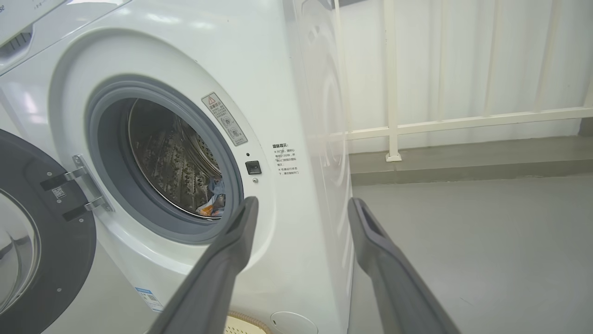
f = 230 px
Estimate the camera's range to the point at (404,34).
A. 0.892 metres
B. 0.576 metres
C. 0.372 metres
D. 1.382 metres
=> A. 0.892 metres
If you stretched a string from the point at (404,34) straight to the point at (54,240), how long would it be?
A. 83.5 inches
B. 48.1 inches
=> B. 48.1 inches
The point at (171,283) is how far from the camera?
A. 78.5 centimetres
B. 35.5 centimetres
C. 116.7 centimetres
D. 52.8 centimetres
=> D. 52.8 centimetres
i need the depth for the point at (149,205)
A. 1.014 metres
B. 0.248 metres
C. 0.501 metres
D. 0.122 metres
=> C. 0.501 metres
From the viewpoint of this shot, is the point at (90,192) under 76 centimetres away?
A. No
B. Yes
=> B. Yes
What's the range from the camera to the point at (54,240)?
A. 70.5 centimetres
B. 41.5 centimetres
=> B. 41.5 centimetres
